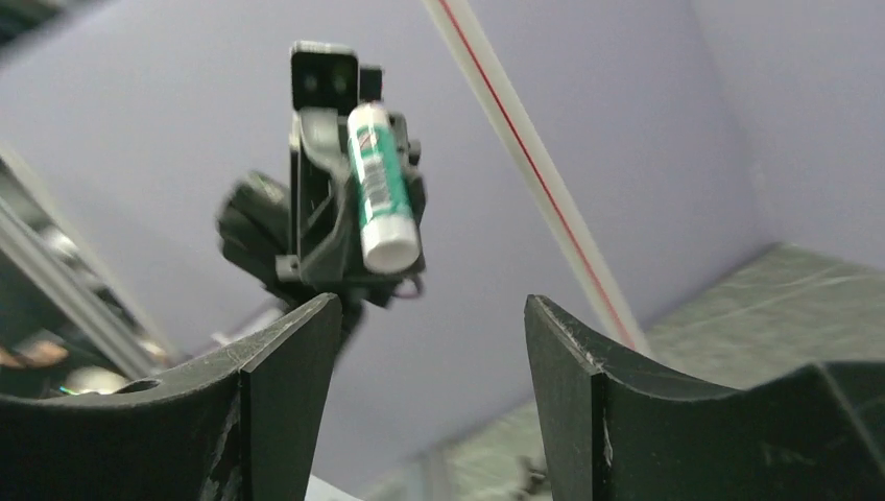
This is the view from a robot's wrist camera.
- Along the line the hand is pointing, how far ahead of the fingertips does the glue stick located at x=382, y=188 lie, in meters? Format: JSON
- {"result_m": 0.049}
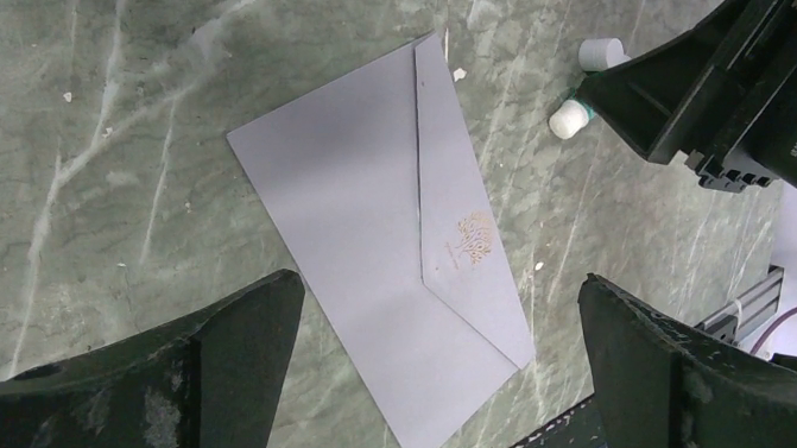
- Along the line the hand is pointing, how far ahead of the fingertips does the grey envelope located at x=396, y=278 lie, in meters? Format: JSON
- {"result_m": 0.062}
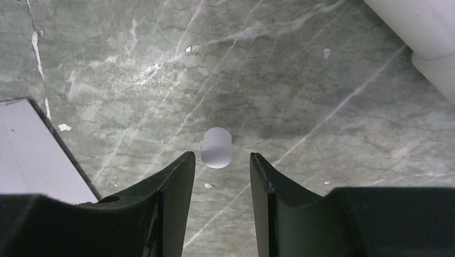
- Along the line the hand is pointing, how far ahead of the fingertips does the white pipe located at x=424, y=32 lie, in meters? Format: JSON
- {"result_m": 0.020}
